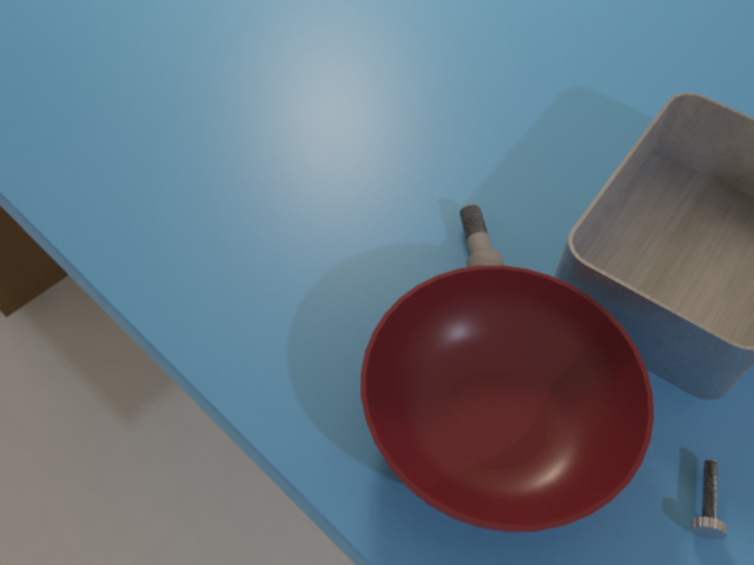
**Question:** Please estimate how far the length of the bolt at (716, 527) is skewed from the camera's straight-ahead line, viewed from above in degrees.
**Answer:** about 14°

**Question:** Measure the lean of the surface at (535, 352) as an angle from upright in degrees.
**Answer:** about 58°

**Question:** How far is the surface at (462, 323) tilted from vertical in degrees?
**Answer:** about 48°

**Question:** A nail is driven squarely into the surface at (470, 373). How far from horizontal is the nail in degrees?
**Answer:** about 87°

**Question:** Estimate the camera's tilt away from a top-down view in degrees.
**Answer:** about 34°

